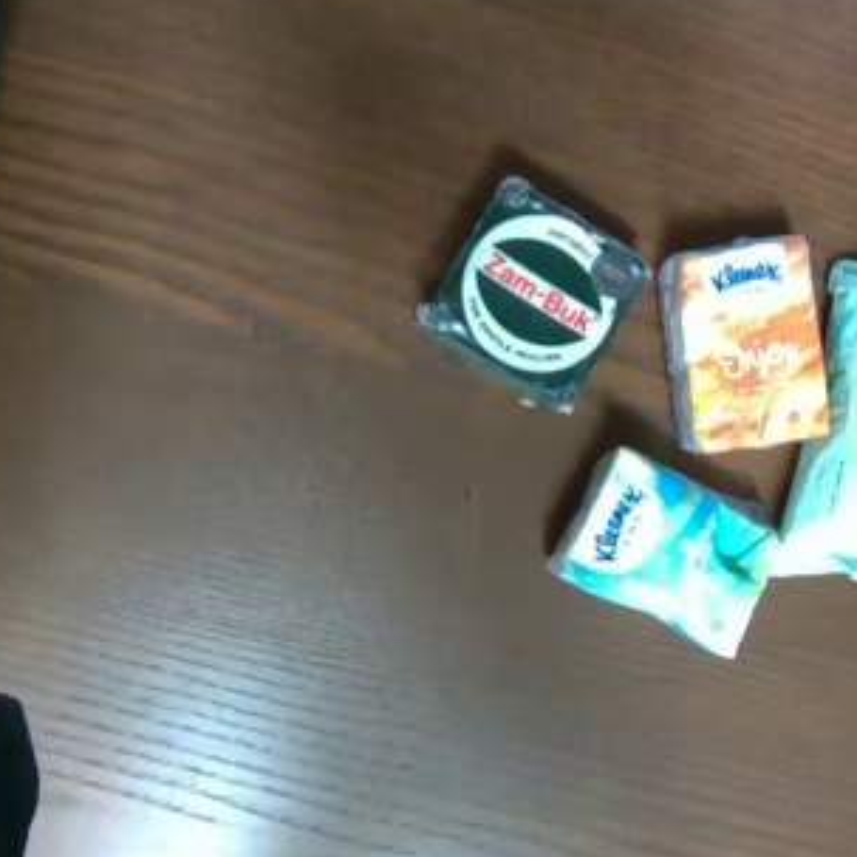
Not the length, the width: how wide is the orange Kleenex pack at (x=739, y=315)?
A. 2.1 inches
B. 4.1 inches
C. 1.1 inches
A
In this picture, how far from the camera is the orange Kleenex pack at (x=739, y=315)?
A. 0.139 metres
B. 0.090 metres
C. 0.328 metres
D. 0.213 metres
C
